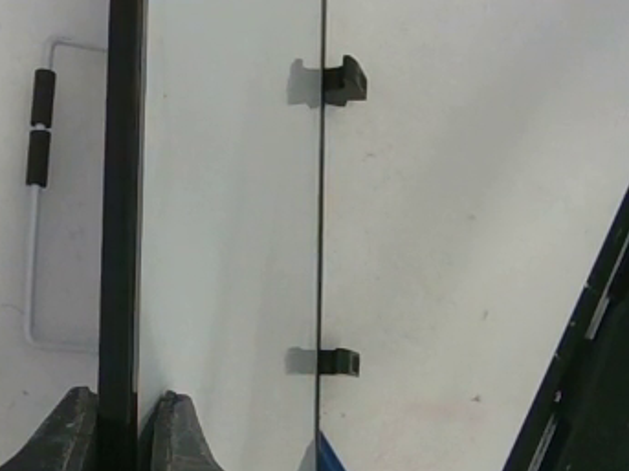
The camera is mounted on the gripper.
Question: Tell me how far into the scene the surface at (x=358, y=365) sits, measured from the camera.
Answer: 44.7 cm or so.

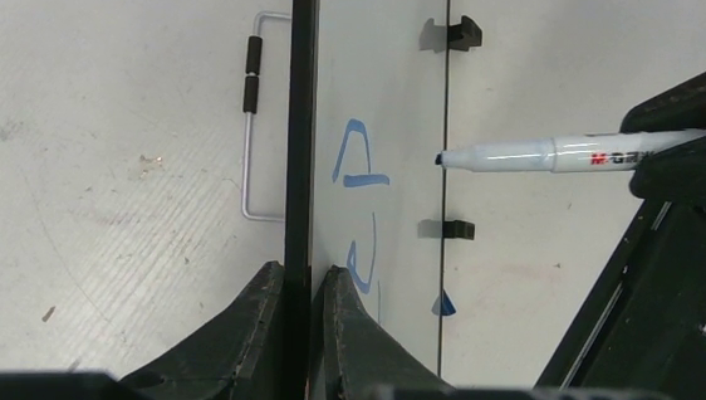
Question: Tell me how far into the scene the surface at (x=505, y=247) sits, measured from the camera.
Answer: 44.6 cm or so.

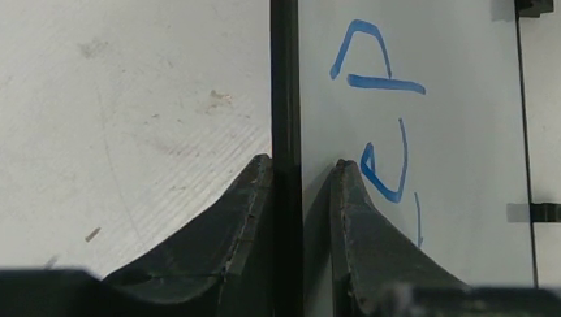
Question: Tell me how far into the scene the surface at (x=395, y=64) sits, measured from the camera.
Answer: 18.8 cm or so.

